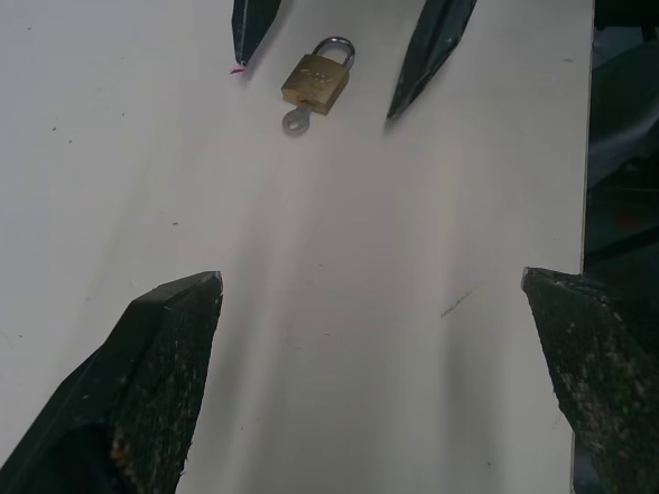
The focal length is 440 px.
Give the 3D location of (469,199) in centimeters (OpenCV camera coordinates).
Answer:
(5.6, -1.9, 17.7)

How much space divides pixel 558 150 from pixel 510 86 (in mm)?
37

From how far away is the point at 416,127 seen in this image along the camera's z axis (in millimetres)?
191

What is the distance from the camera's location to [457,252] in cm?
17.0

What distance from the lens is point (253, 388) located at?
15.4 cm

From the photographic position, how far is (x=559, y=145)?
0.608 feet

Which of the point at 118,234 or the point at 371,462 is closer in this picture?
the point at 371,462

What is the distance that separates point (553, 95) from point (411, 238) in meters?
0.096

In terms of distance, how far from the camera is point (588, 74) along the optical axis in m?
0.199

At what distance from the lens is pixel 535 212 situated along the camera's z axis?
0.174 metres

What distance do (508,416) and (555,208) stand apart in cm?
8.3

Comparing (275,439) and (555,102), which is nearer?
(275,439)

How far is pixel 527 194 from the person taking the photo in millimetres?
177

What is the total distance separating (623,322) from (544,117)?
0.148m

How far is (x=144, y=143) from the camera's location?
0.194m

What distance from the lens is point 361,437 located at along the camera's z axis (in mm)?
146

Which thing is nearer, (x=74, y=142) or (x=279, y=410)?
(x=279, y=410)

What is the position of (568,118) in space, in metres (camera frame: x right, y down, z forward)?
(0.105, -0.057, 0.190)

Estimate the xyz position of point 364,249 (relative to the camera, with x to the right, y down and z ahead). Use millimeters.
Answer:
(14, 1, 173)

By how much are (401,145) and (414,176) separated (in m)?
0.016

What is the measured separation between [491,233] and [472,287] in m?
0.024
